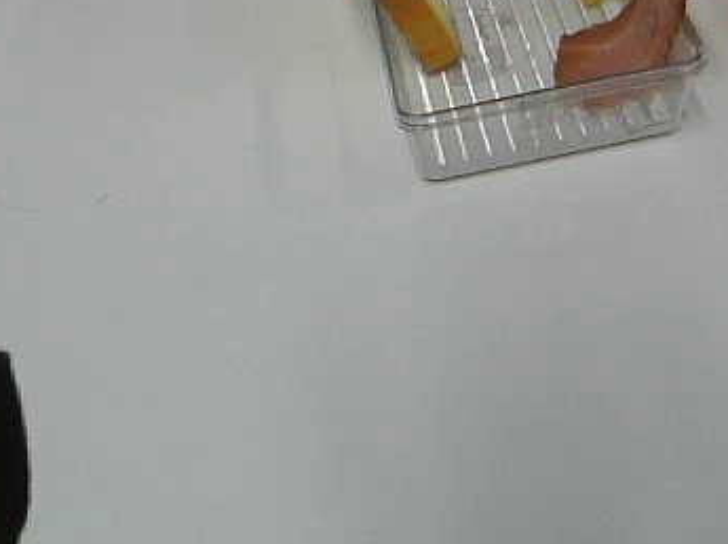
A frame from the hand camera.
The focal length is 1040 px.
How far would I have to move to get from the spot at [579, 431] to the spot at [634, 448] in a straight line, in mm? No need to be exact.
=> 20 millimetres.
How far would I have to move to get from the spot at [442, 95] to the spot at [361, 123] in a straight line, in mm? No need to be exact.
=> 40 millimetres.
How far would I have to move to get from the spot at [72, 100] to the spot at [657, 382] in a straight line, in mm? No need to be exact.
=> 310 millimetres.
the depth at the spot at [72, 100], in mm? No need to be exact.
=> 519 millimetres.
